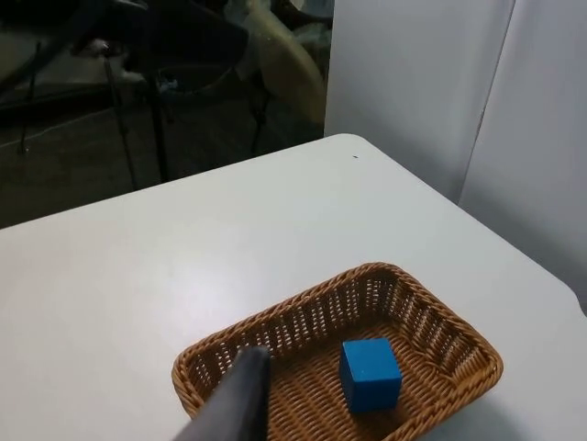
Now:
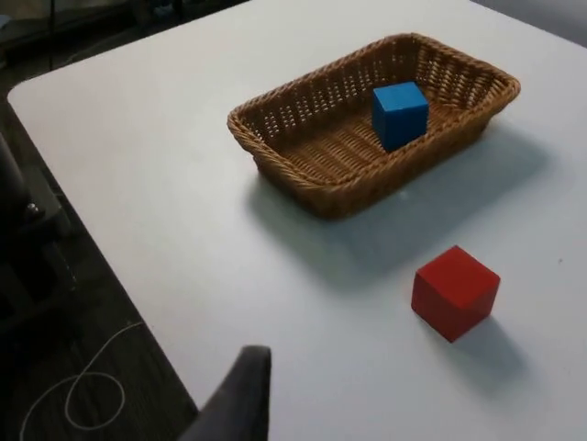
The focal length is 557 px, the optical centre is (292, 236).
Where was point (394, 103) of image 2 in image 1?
[364, 369]
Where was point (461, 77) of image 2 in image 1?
[439, 330]
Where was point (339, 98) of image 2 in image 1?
[305, 331]
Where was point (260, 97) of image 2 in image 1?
[216, 336]
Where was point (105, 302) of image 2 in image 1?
hidden
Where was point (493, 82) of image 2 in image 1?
[474, 349]
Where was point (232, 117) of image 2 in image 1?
[179, 365]
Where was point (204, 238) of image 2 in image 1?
out of view
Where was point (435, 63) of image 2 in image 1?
[411, 304]
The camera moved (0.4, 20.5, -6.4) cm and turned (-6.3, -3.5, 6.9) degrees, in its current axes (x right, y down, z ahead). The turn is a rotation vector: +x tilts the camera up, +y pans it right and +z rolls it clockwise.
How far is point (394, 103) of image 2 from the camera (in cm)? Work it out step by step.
Same point in image 1: (364, 369)
Lens distortion: small
Corrected for the turn = (364, 369) rotated by (6.3, 3.5, -6.9) degrees = (409, 295)
Shift in y = 295 - 103 = 192 px
Pixels from centre = 295 - 236 = 59 px
Depth = (focal length * move down - pixels from centre * move ahead) / shift = (557 * 20.5 - 59 * (-6.4)) / 192 = (11418.5 - (-377.6)) / 192 = 11796.1 / 192 = 61.4 cm
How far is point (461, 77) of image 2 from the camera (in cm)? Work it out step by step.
Same point in image 1: (439, 330)
Lens distortion: small
Corrected for the turn = (439, 330) rotated by (6.3, 3.5, -6.9) degrees = (481, 249)
Shift in y = 249 - 77 = 172 px
Pixels from centre = 249 - 236 = 13 px
Depth = (focal length * move down - pixels from centre * move ahead) / shift = (557 * 20.5 - 13 * (-6.4)) / 172 = (11418.5 - (-83.2)) / 172 = 11501.7 / 172 = 66.9 cm
